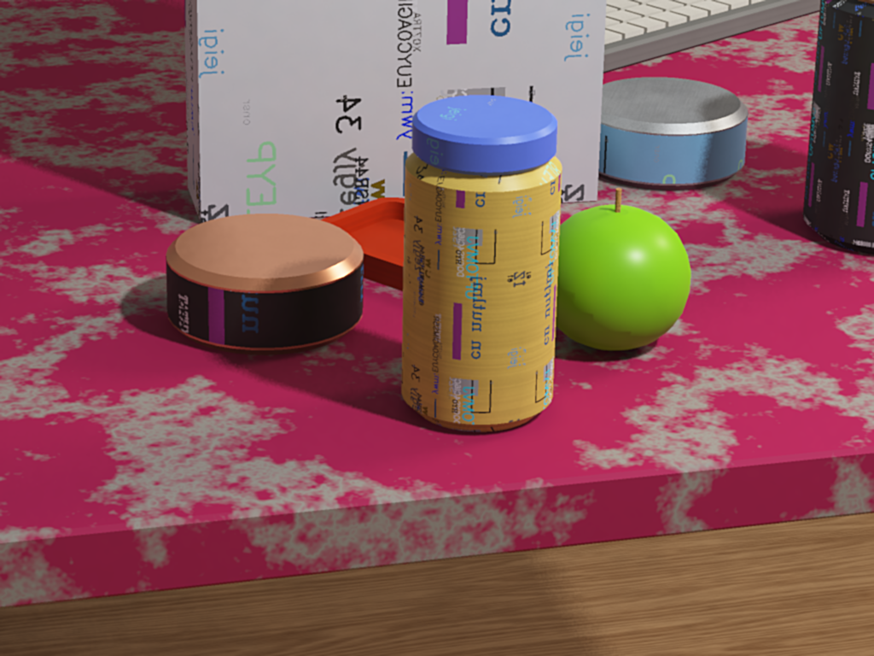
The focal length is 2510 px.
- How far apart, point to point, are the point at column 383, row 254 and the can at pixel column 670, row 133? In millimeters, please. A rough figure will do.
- 186 millimeters
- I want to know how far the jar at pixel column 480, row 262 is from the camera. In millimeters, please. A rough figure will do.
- 962 millimeters
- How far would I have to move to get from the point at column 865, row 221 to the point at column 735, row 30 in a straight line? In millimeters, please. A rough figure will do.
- 360 millimeters
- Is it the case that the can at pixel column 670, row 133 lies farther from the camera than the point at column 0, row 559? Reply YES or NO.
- YES
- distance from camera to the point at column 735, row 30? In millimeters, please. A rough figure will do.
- 1507 millimeters
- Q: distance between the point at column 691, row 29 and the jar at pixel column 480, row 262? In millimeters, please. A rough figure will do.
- 555 millimeters
